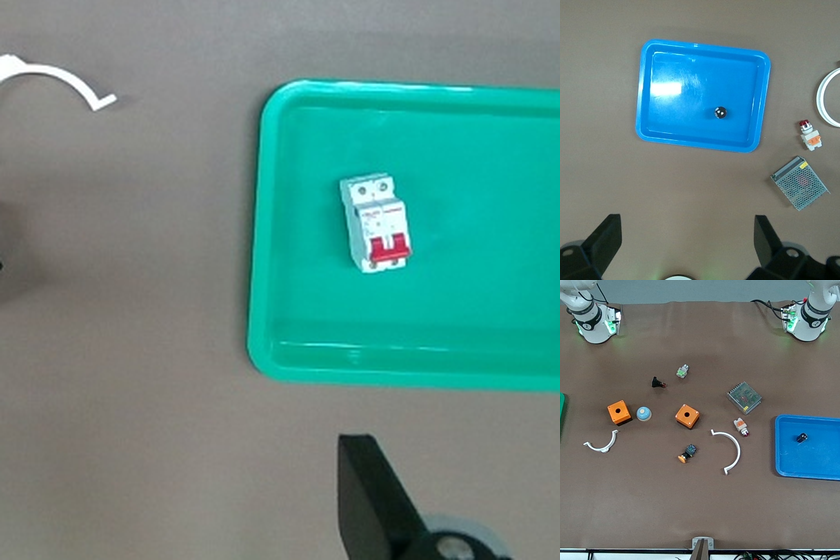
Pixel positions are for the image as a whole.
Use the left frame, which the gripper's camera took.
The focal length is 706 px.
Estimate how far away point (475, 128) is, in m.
0.61
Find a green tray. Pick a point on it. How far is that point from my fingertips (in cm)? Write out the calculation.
Where the fingertips would meet: pixel (130, 450), depth ≈ 16.4 cm
Green tray: pixel (317, 346), depth ≈ 63.6 cm
Ahead = object depth - fingertip depth = 63.6 - 16.4 = 47.2 cm
Right of the fingertips ≈ 13.8 cm
Down from the fingertips ≈ 7.8 cm
Total distance = sqrt(ahead^2 + right^2 + down^2) = sqrt(47.2^2 + 13.8^2 + 7.8^2) = 49.8 cm
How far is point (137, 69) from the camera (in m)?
0.60
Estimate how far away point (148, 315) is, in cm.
64.0
